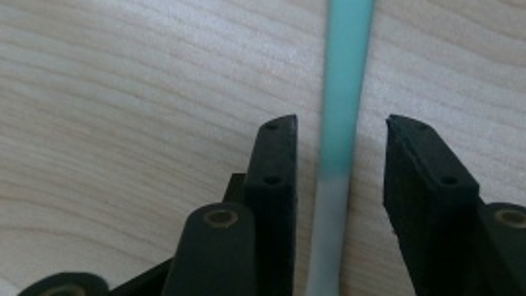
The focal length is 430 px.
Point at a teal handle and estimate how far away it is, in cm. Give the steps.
Location: (339, 117)
Edge pixels: (328, 29), (369, 33)
Apparent size = sqrt((369 - 328)^2 + (33 - 29)^2) = 41 px
Actual size ≈ 1.2 cm
Depth = focal length * actual size / apparent size = 430 * 1.2 / 41 = 12.6 cm
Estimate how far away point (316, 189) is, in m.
0.13
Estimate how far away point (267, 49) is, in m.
0.13
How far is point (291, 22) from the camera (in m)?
0.13
